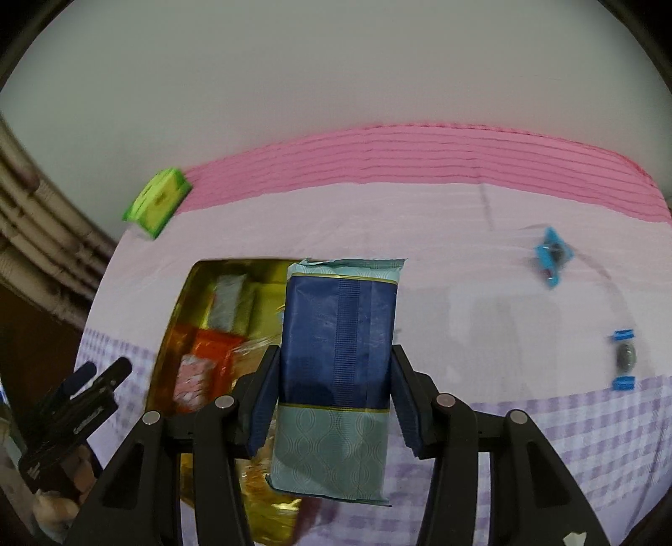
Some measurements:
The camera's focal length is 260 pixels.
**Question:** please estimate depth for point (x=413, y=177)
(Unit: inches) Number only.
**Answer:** 12.0

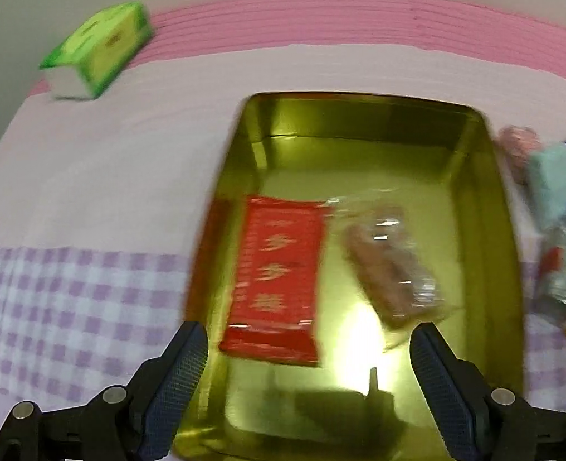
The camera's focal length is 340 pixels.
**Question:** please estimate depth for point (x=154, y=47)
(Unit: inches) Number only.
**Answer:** 14.9

